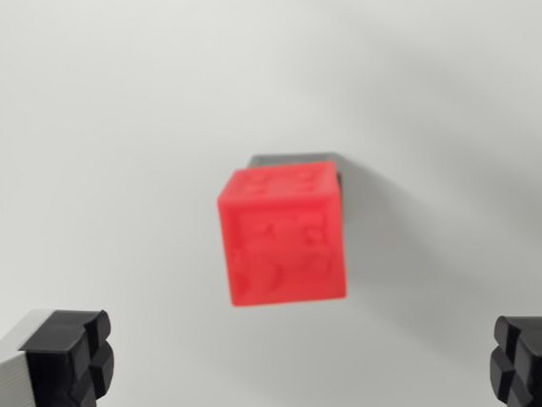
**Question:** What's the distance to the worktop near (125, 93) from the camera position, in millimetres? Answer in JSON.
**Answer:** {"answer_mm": 301}

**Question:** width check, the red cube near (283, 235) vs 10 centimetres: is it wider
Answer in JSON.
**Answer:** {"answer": false}

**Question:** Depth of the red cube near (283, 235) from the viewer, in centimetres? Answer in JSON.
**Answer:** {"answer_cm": 21.4}

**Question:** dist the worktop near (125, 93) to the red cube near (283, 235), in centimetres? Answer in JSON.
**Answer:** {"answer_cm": 15.7}

